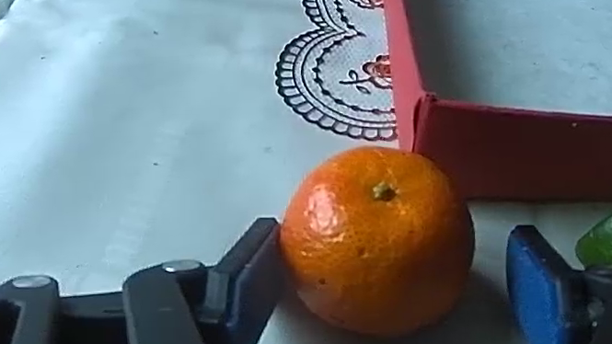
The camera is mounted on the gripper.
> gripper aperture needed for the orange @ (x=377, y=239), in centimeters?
3.9cm
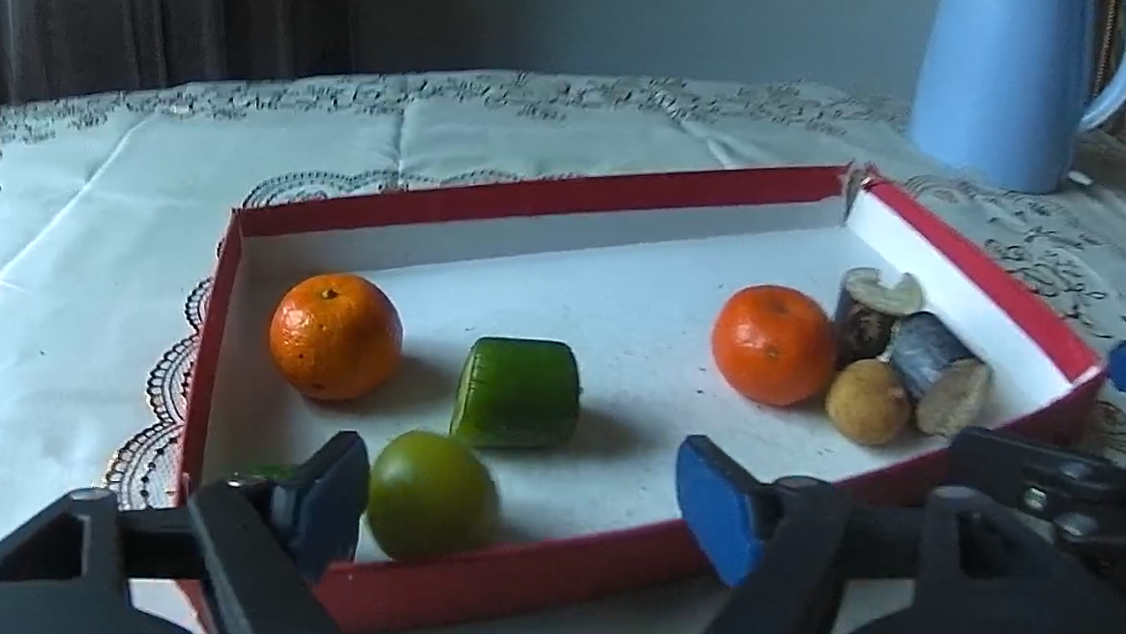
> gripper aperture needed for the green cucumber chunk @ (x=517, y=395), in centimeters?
3.6cm
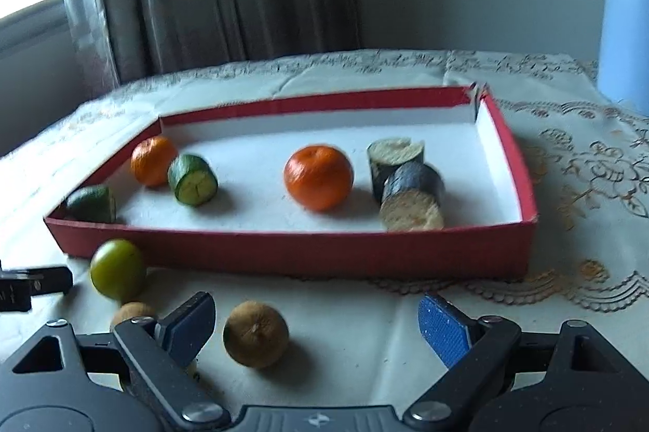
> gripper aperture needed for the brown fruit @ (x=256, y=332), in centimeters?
2.7cm
